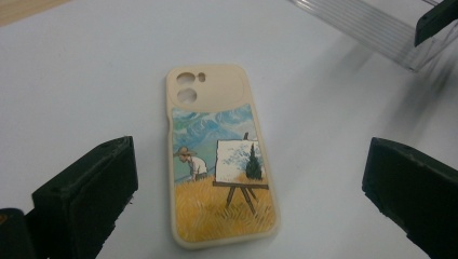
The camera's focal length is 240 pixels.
Q1. will need to grip the phone case, how wide is it
Use cm. Reply in plain English.
A1. About 8.0 cm.

